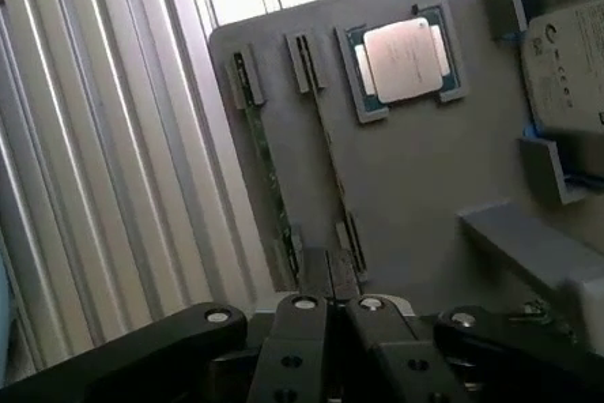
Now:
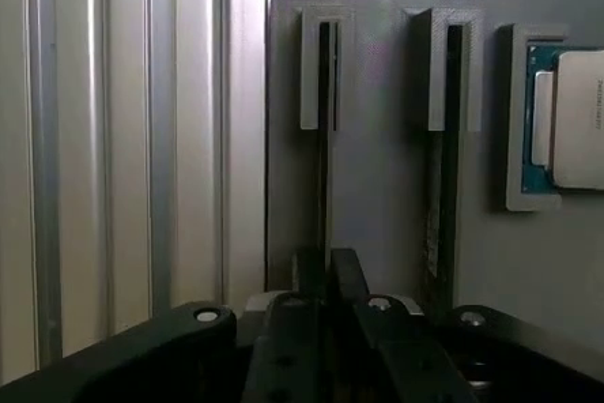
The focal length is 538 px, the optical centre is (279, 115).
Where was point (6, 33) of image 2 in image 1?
[74, 104]
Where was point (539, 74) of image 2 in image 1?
[356, 47]
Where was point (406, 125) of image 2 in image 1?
[299, 94]
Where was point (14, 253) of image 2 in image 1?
[110, 222]
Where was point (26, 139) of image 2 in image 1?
[100, 158]
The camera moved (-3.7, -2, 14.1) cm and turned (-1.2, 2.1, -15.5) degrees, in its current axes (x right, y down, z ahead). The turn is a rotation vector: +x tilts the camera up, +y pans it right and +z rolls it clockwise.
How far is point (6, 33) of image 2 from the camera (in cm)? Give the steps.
Same point in image 1: (74, 104)
Lens distortion: small
With the camera's turn undone = (74, 104) rotated by (1.2, -2.1, 15.5) degrees = (63, 35)
Disparity in x = 63 - 6 = 57 px
Pixels from centre = 63 - 279 = -216 px
Depth = (focal length * move right - pixels from centre * move ahead) / disparity = (538 * (-3.7) - (-216) * 14.1) / 57 = (-1990.6 - (-3045.6)) / 57 = 1055 / 57 = 18.5 cm
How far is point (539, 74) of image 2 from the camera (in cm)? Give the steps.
Same point in image 1: (356, 47)
Lens distortion: small
With the camera's turn undone = (356, 47) rotated by (1.2, -2.1, 15.5) degrees = (353, 56)
Disparity in x = 353 - 539 = -186 px
Pixels from centre = 353 - 279 = 74 px
Depth = (focal length * move right - pixels from centre * move ahead) / disparity = (538 * (-3.7) - 74 * 14.1) / (-186) = (-1990.6 - 1043.4) / (-186) = -3034 / (-186) = 16.3 cm
